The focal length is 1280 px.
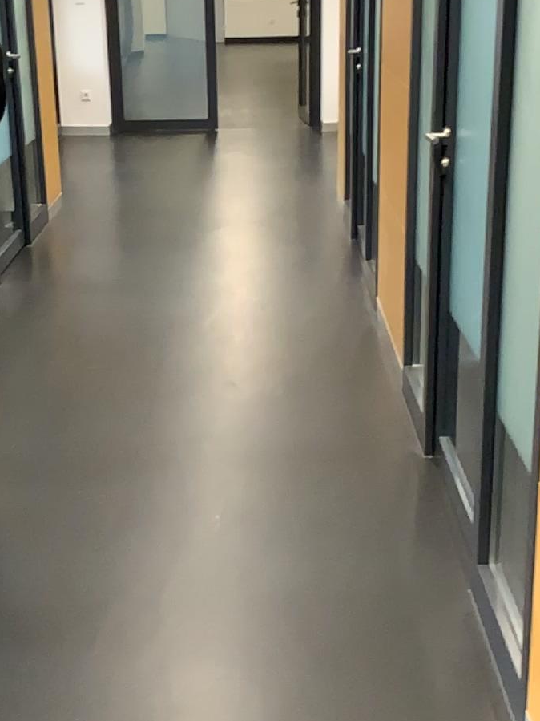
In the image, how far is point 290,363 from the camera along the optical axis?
4.95 metres

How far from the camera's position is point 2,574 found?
131 inches

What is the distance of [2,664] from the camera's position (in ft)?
9.47

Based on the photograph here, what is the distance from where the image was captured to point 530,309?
7.85 feet

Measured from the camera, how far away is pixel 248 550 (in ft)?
11.2

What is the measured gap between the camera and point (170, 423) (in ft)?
14.3

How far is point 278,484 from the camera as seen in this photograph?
152 inches
